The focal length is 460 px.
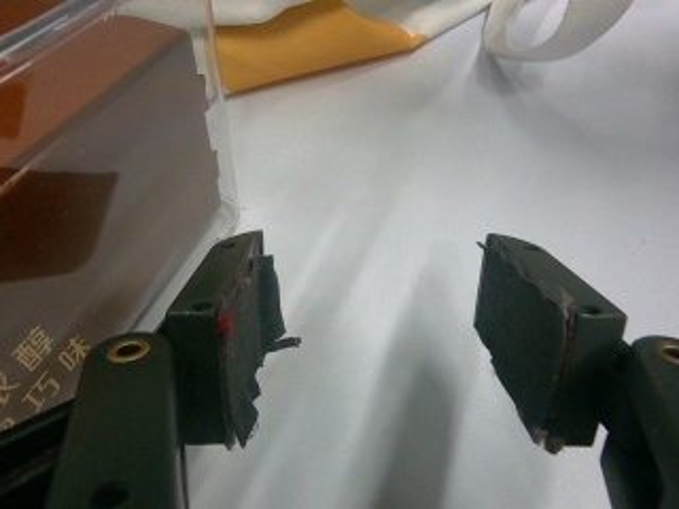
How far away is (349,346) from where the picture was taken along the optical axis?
12.2 cm

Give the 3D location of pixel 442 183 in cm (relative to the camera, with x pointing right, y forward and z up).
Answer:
(3.6, 16.0, 2.5)

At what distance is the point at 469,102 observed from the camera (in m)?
0.19

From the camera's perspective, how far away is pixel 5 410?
0.08 m

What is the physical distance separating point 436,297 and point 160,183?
3.14 inches

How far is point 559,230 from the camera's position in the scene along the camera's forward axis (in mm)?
152

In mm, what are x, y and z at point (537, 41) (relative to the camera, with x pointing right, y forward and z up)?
(94, 219, 101)

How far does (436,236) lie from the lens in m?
0.15

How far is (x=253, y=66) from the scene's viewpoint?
6.57 inches

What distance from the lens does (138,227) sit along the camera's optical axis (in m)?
0.10

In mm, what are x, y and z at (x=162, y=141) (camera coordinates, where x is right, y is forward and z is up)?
(-38, 97, 24)

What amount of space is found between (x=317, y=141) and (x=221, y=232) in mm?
54

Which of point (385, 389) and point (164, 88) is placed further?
point (385, 389)

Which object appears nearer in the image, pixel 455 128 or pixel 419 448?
pixel 419 448

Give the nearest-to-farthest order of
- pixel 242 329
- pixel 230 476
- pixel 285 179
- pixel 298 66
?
1. pixel 242 329
2. pixel 230 476
3. pixel 285 179
4. pixel 298 66

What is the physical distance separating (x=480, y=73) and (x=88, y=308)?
182 mm

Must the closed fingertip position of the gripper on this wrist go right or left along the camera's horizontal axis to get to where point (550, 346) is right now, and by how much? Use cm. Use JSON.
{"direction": "right", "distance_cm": 2.5}

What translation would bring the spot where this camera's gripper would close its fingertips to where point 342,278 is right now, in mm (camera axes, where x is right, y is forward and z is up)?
(-7, 23, -5)

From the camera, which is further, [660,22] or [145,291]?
[660,22]

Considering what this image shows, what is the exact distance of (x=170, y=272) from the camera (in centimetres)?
10.9

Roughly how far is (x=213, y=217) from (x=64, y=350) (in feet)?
0.18

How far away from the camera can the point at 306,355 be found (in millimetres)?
120

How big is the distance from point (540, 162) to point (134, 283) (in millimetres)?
144

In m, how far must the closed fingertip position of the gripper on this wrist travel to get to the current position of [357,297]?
0.02

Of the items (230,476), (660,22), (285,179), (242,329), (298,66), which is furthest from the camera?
(660,22)

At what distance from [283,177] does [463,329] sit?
0.250 feet

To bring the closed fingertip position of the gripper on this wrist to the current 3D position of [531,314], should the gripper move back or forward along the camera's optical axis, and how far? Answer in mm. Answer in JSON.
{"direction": "back", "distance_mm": 34}
